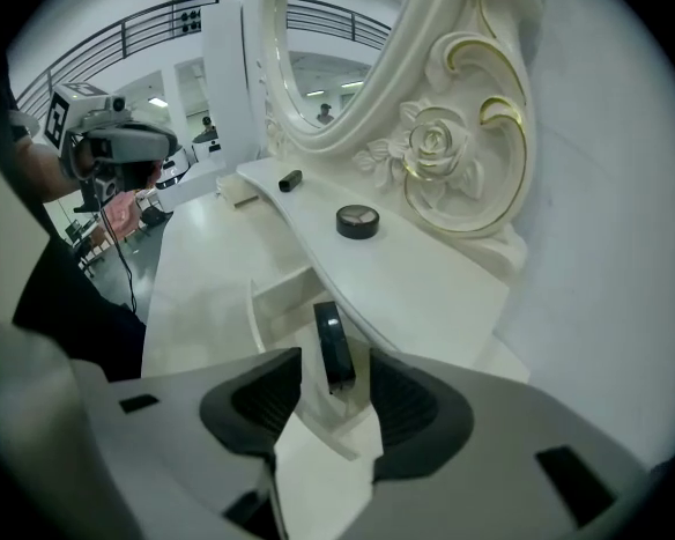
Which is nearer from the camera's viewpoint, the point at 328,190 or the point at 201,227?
the point at 328,190

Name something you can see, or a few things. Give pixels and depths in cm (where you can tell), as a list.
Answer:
- slim black case (332, 327)
- round compact (358, 222): 18.1 cm
- black tube (290, 179): 28.6 cm

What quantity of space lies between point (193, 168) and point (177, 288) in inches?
60.14

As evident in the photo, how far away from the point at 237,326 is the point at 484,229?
31.5 centimetres

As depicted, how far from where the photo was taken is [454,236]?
0.534 ft

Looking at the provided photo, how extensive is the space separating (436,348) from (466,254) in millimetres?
115

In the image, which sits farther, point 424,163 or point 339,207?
point 339,207

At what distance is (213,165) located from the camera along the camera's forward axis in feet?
3.34

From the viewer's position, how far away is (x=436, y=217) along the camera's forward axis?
0.564ft

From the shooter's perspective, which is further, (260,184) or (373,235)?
(260,184)

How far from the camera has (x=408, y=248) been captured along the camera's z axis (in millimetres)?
177

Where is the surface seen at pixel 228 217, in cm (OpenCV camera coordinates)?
(-30.4, -14.4, 42.8)

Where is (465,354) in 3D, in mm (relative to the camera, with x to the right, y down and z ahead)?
(90, 60, 101)

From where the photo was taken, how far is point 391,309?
12.9 cm

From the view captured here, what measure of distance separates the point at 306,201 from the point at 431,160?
184 mm

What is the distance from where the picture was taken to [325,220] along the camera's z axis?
218 mm

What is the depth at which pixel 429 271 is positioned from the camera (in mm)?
154

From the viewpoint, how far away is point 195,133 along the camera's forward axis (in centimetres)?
165.9
